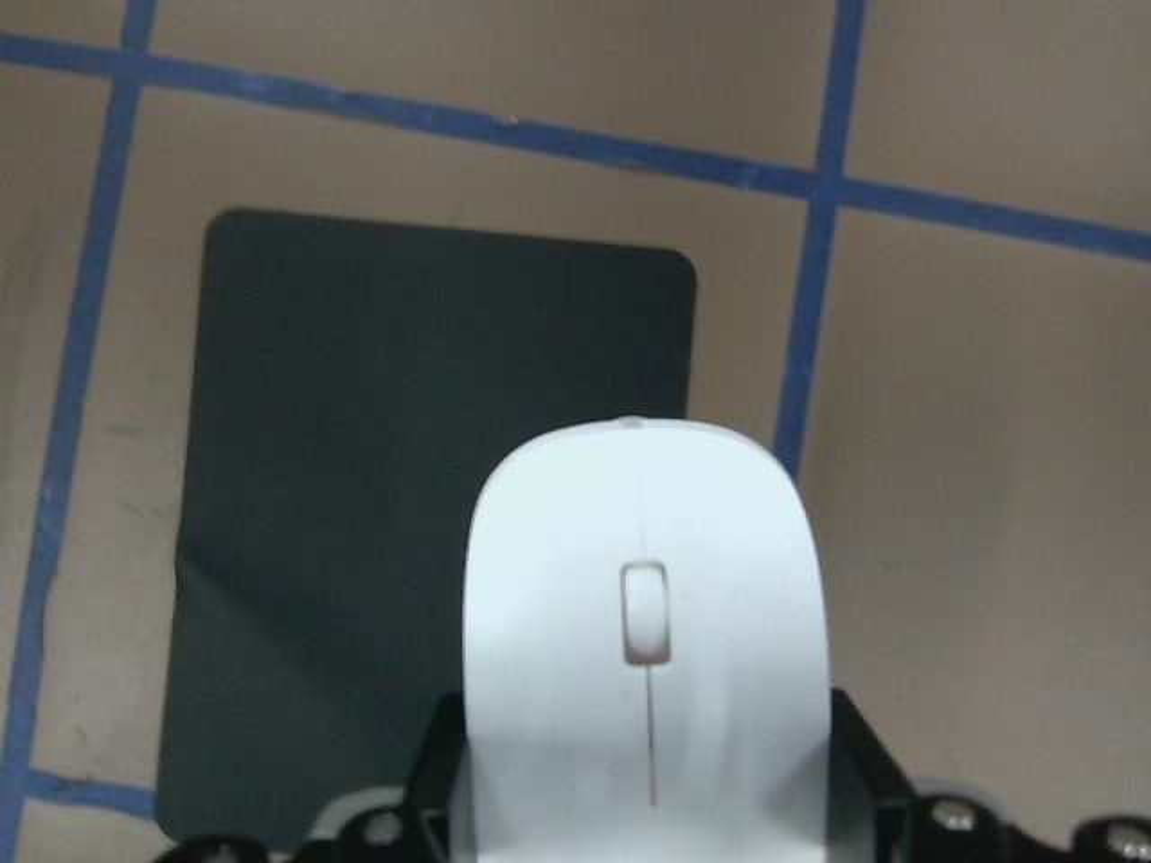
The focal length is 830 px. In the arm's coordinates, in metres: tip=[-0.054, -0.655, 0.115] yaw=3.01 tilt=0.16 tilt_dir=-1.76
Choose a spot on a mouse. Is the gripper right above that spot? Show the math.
Mouse: pixel (646, 610)
Going straight down, the gripper lands at: (642, 738)
Offset right in the picture ≈ -0.001 m
Offset up in the picture ≈ 0.028 m
Picture right, in the arm's axes = (cos(yaw), sin(yaw)) = (cos(3.01), sin(3.01)) = (-0.991, 0.131)
Picture up, in the arm's axes = (-sin(yaw), cos(yaw)) = (-0.131, -0.991)
Move = offset right × picture right + offset up × picture up = -0.001 × (-0.991, 0.131) + 0.028 × (-0.131, -0.991) = (-0.003, -0.028) m
Target = tip + move = (-0.054, -0.655) + (-0.003, -0.028) = (-0.057, -0.683) m
Distance to move = √((-0.003)² + (-0.028)²) = 0.028 m
Lined up (within 0.02 m)? 0.028 ≥ 0.02, so no
